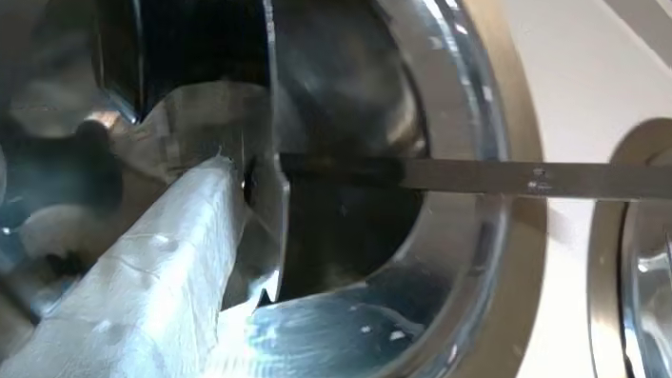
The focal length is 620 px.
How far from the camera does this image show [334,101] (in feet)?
0.843

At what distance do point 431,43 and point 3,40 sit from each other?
17.3 cm

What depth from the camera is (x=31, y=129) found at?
0.177 metres

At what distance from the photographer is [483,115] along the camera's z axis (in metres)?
0.297

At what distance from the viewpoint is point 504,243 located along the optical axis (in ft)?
0.961

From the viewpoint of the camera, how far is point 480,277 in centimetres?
27.7

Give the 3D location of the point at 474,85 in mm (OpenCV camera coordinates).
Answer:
(68, -50, 297)

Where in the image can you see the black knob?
(142, 0)

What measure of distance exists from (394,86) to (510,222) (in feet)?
0.295

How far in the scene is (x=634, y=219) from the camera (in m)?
0.375

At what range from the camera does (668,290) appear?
38.0 cm

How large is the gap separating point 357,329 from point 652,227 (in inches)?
10.16

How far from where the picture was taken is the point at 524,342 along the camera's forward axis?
289 millimetres

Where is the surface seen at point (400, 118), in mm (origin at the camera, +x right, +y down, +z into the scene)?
(30, -31, 276)
